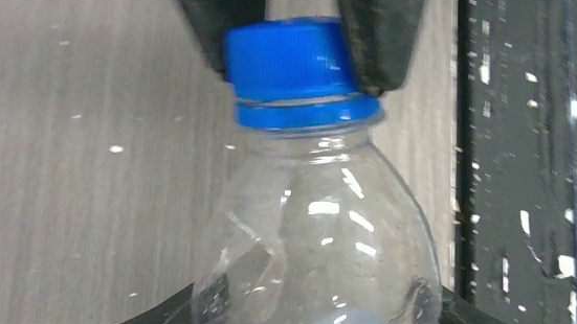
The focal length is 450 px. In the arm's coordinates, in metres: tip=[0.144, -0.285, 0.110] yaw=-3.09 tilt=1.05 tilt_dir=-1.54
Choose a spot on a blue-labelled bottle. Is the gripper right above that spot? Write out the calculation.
Blue-labelled bottle: pixel (317, 286)
Going straight down, the gripper lands at: (315, 283)
Offset right in the picture ≈ -0.001 m
Offset up in the picture ≈ -0.004 m
Picture right, in the arm's axes = (cos(yaw), sin(yaw)) = (cos(-3.09), sin(-3.09)) = (-0.999, -0.052)
Picture up, in the arm's axes = (-sin(yaw), cos(yaw)) = (0.052, -0.999)
Move = offset right × picture right + offset up × picture up = -0.001 × (-0.999, -0.052) + (-0.004) × (0.052, -0.999) = (0.001, 0.004) m
Goal = tip + move = (0.144, -0.285) + (0.001, 0.004) = (0.145, -0.281) m
Distance to move = √(0.001² + 0.004²) = 0.004 m
Lined up (within 0.02 m)? 0.004 < 0.02, so yes
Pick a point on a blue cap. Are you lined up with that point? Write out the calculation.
Blue cap: pixel (287, 56)
Going straight down, the gripper lands at: (315, 283)
Offset right in the picture ≈ -0.006 m
Offset up in the picture ≈ 0.034 m
Picture right, in the arm's axes = (cos(yaw), sin(yaw)) = (cos(-3.09), sin(-3.09)) = (-0.999, -0.052)
Picture up, in the arm's axes = (-sin(yaw), cos(yaw)) = (0.052, -0.999)
Move = offset right × picture right + offset up × picture up = -0.006 × (-0.999, -0.052) + 0.034 × (0.052, -0.999) = (0.008, -0.034) m
Goal = tip + move = (0.144, -0.285) + (0.008, -0.034) = (0.152, -0.319) m
Distance to move = √(0.008² + (-0.034)²) = 0.035 m
Lined up (within 0.02 m)? 0.035 ≥ 0.02, so no
